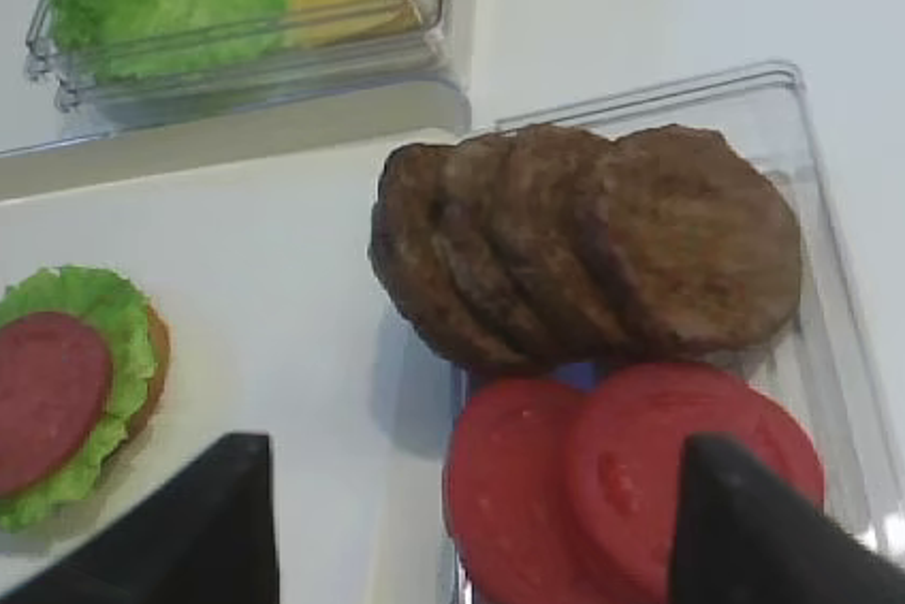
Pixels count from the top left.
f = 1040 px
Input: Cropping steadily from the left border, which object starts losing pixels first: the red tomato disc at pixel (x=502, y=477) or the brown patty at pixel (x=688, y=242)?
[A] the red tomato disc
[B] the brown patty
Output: [A]
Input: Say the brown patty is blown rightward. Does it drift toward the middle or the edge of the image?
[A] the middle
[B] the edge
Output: [B]
